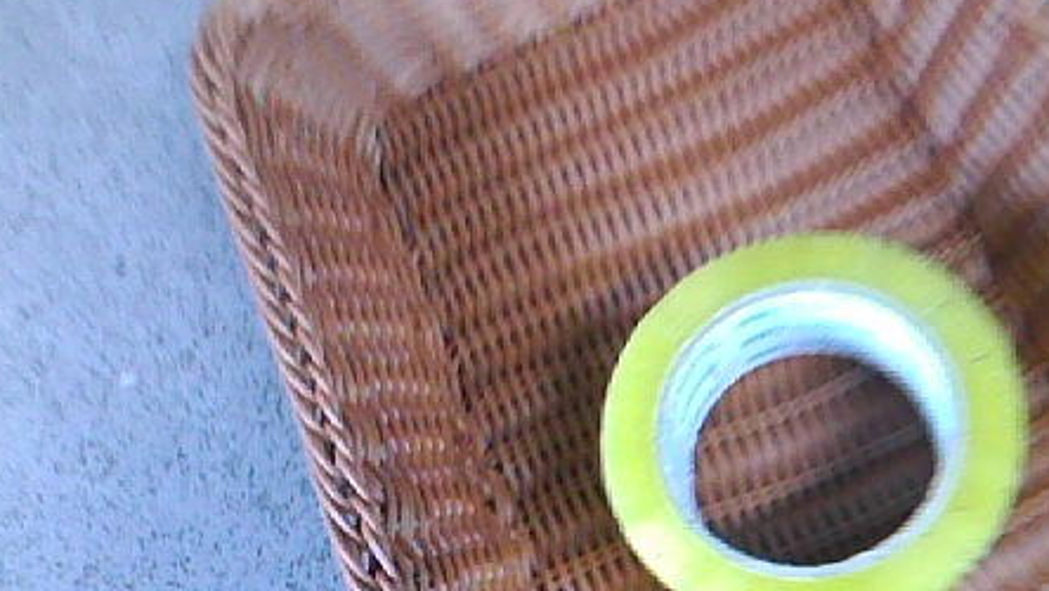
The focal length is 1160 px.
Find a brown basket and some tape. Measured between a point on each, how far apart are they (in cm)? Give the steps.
Brown basket: at (480, 135), depth ≈ 40.4 cm
Tape: at (818, 294), depth ≈ 31.7 cm
Difference in the image plane ≈ 12.3 cm
Depth difference = 40.4 - 31.7 = 8.7 cm
Straight-line distance = √(difference in the image plane² + depth difference²) = √(12.3² + 8.7²) = 15.1 cm
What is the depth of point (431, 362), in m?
0.383
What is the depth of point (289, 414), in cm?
41.3
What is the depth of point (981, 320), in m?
0.306
